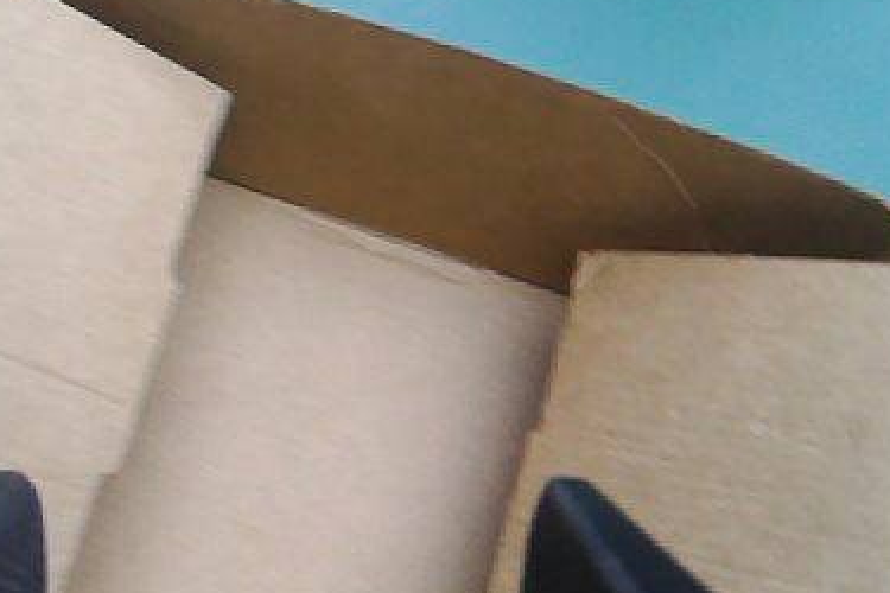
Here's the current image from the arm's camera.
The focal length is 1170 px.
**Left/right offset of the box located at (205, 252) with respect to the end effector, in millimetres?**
Just about 26 millimetres left.

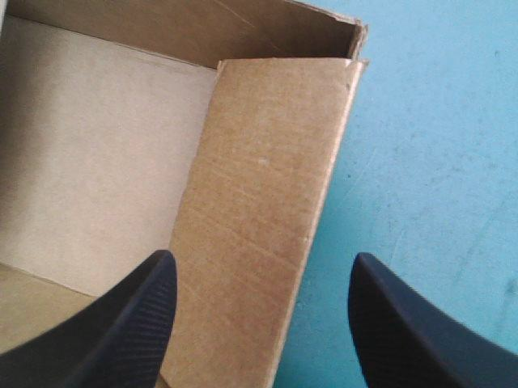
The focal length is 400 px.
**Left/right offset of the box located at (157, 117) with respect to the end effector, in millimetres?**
Just about 72 millimetres left.

